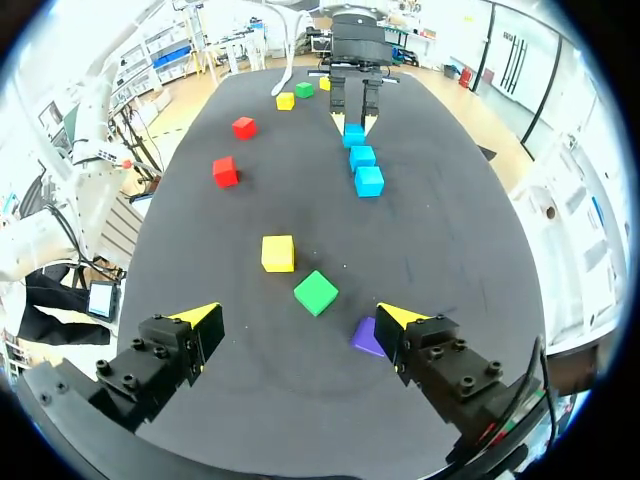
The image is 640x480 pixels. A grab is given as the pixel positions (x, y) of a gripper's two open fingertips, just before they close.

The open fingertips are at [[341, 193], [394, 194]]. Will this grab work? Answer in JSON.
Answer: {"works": true}

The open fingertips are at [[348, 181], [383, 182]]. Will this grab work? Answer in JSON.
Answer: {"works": true}

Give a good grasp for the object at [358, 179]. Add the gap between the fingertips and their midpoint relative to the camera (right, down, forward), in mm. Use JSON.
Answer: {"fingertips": [[345, 187], [388, 188]], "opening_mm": 61, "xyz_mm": [82, -61, 273]}

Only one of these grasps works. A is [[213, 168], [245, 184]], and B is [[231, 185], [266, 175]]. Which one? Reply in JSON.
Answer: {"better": "A", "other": "finger_hits_object"}

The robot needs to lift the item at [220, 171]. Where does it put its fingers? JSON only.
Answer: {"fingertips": [[212, 180], [244, 171]]}

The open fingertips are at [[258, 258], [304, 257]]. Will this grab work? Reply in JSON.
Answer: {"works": true}

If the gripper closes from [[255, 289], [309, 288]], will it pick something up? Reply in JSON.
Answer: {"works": false, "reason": "misses"}

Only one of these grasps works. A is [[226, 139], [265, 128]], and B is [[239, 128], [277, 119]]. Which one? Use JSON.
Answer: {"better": "A", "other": "slips"}

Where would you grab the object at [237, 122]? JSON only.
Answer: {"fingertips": [[227, 142], [262, 122]]}

